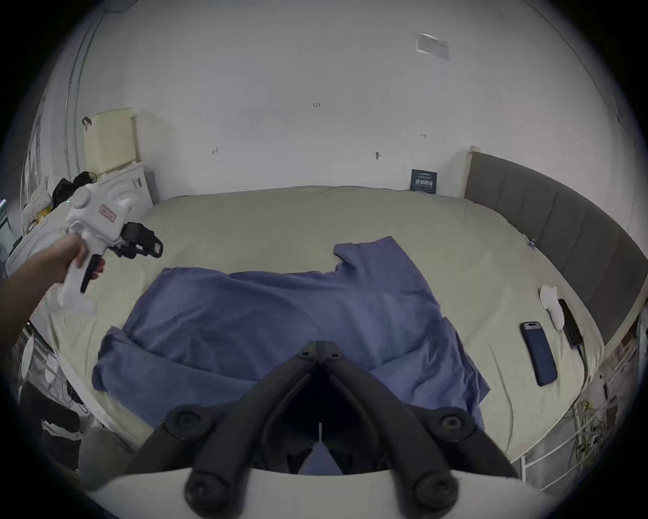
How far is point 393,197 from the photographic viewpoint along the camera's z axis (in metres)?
0.837

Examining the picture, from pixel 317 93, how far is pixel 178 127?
0.935 metres

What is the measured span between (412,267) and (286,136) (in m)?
0.962

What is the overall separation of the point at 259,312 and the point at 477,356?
1.221ft

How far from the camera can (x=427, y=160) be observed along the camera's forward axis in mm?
937

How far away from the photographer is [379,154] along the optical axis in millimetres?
952

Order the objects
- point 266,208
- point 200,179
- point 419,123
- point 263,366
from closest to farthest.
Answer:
1. point 263,366
2. point 266,208
3. point 419,123
4. point 200,179

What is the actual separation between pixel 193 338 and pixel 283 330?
0.504 feet

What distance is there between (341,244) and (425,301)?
0.239m

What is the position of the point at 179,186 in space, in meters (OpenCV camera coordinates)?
(-1.049, -0.530, 1.064)

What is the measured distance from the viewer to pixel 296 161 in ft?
3.257

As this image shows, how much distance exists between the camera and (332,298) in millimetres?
325

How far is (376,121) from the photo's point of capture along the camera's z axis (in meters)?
0.845

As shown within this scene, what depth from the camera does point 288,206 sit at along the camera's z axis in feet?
2.405

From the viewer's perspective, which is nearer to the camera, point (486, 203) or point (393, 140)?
point (486, 203)

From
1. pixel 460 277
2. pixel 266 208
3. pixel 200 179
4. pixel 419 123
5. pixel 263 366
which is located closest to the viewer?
pixel 263 366

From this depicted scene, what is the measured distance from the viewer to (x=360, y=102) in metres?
0.788

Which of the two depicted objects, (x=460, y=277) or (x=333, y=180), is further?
(x=333, y=180)

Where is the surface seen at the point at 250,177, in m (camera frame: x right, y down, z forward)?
(-0.448, -0.500, 1.047)

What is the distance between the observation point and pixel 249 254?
1.472 feet

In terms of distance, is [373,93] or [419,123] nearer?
[373,93]

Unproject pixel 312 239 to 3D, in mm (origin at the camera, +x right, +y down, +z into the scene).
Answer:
(-32, -54, 508)

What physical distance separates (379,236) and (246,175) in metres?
0.928
